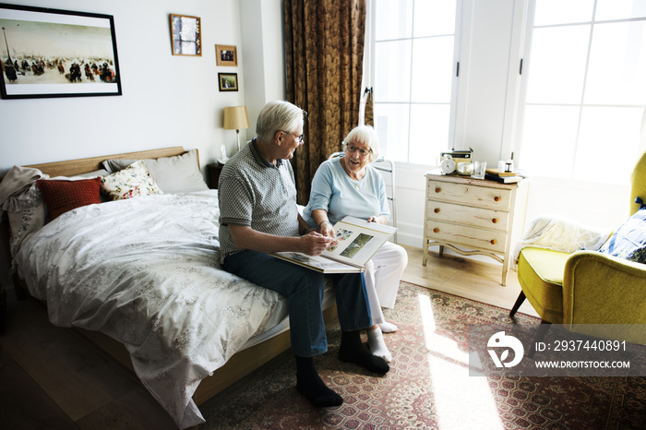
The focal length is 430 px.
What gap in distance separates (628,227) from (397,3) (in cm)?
246

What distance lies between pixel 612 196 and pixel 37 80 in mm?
3858

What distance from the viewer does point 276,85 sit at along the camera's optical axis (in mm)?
4043

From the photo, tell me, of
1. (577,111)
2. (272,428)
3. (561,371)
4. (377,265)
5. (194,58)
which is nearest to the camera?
(272,428)

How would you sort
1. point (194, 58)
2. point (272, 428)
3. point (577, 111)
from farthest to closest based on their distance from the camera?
point (194, 58)
point (577, 111)
point (272, 428)

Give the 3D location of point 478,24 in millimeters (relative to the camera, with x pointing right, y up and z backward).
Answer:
(1126, 1379, -3094)

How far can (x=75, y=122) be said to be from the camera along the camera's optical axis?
3010mm

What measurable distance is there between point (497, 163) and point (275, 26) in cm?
232

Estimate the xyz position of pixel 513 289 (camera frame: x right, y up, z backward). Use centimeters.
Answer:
(130, -51, -292)

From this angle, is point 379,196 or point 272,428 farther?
point 379,196

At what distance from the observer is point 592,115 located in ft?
9.39

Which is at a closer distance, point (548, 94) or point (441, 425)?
point (441, 425)

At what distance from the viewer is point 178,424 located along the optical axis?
1.57 meters

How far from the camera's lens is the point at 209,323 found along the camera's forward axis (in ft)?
5.35

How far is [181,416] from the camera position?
1.54 metres

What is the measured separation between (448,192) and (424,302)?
82 cm

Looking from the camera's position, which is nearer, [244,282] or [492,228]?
[244,282]

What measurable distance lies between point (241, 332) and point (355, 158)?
1172 millimetres

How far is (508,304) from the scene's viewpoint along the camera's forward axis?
270 centimetres

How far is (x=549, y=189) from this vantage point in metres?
3.07

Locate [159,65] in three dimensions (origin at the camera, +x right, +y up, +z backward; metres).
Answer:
(-1.31, 1.19, -3.43)

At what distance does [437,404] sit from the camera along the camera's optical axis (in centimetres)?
184

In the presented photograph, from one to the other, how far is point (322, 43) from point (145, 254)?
251 cm
